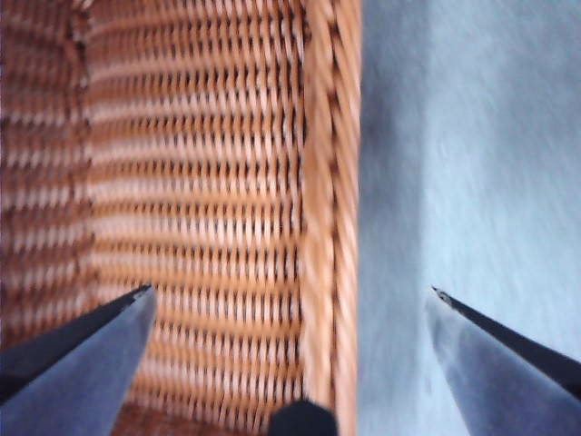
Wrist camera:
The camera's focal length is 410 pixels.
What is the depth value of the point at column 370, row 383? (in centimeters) approx. 6.5 cm
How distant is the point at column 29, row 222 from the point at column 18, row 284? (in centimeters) approx. 3.1 cm
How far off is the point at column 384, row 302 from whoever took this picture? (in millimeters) approx. 199 mm
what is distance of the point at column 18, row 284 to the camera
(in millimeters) approx. 205 mm
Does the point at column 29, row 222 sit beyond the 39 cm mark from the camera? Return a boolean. false
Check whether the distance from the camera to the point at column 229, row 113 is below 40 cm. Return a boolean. true
